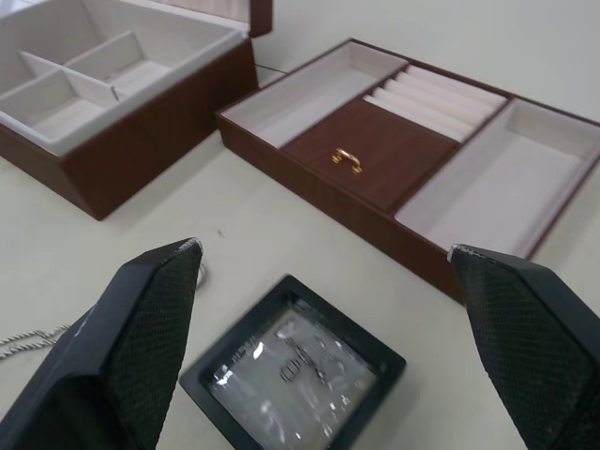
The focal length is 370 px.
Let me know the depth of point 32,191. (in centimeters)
26.3 cm

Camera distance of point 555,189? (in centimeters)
25.2 cm

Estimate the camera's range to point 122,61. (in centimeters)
34.8 cm

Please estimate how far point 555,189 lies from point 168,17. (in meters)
0.345 m

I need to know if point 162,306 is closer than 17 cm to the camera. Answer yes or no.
yes

